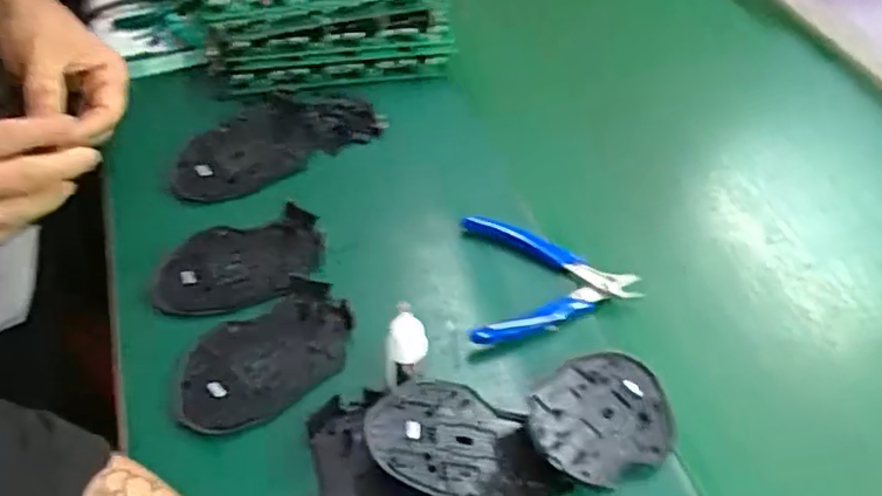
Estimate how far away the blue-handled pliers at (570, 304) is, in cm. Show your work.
Edges: (460, 222), (641, 296)
Physical size parallel to the image plane: about 13.3 cm
Size in pixels = sqrt((641 - 460)^2 + (296 - 222)^2) = 196 px
Focal length: about 720 px
Depth = focal length * physical size / size in pixels = 720 * 13.3 / 196 = 48.9 cm
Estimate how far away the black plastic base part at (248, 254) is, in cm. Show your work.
Edges: (150, 294), (323, 236)
Physical size parallel to the image plane: about 12.4 cm
Size in pixels = sqrt((323 - 150)^2 + (294 - 236)^2) = 182 px
Depth = focal length * physical size / size in pixels = 720 * 12.4 / 182 = 49.1 cm
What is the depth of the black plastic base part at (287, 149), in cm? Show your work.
Edges: (169, 189), (367, 101)
Physical size parallel to the image plane: about 17.3 cm
Size in pixels = sqrt((367 - 169)^2 + (189 - 101)^2) = 217 px
Depth = focal length * physical size / size in pixels = 720 * 17.3 / 217 = 57.4 cm
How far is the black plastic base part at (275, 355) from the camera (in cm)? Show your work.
Edges: (176, 417), (348, 303)
Physical size parallel to the image plane: about 12.7 cm
Size in pixels = sqrt((348 - 176)^2 + (417 - 303)^2) = 206 px
Depth = focal length * physical size / size in pixels = 720 * 12.7 / 206 = 44.4 cm
